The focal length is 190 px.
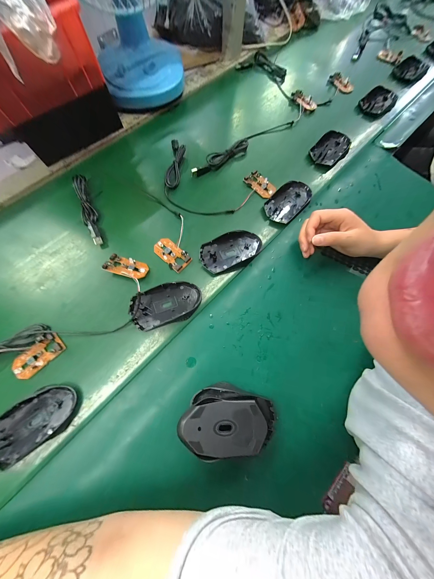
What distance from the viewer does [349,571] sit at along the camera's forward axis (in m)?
0.112

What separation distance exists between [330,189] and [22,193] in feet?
2.048

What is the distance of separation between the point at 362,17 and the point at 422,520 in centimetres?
110.5

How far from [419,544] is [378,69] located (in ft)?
2.937

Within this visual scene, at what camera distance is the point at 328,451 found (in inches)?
10.48

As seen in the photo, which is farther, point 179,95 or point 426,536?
point 179,95

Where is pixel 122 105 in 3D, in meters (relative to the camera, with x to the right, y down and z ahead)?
(-0.220, -0.428, 0.437)

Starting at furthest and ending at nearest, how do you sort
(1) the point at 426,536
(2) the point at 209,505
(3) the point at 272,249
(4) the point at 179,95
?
(4) the point at 179,95, (3) the point at 272,249, (2) the point at 209,505, (1) the point at 426,536

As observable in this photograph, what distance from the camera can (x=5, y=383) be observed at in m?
0.279

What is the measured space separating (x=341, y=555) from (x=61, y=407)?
0.326m

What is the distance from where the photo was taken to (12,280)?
32.6cm

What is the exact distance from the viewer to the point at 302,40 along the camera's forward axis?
0.540 m

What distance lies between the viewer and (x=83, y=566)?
0.153 meters

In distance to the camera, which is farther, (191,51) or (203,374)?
(191,51)

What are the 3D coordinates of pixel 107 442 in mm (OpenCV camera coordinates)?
(-147, 205, 251)

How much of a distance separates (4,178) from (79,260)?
251 millimetres

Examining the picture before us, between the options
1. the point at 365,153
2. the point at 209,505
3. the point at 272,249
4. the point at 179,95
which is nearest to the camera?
the point at 209,505

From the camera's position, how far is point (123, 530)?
0.176 meters

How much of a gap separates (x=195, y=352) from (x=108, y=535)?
0.184 meters

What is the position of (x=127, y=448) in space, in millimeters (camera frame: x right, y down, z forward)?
(-117, 208, 246)

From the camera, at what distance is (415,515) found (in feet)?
0.383

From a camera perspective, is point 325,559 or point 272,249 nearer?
point 325,559

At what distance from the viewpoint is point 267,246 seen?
34.2 cm
